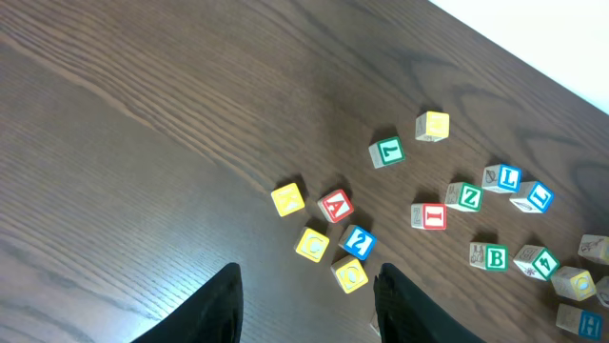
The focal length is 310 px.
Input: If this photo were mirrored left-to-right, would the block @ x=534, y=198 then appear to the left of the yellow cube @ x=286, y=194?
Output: yes
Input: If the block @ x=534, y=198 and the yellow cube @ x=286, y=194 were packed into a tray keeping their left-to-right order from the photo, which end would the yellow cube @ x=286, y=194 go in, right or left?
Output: left
